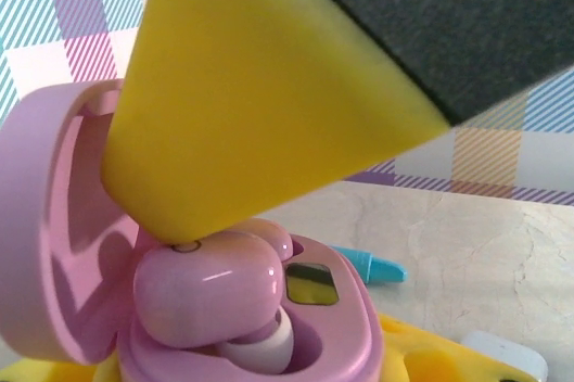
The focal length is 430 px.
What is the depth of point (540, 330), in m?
0.37
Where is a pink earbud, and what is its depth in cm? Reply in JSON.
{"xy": [211, 291], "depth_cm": 5.1}
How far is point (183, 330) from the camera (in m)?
0.05
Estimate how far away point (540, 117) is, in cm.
59.5
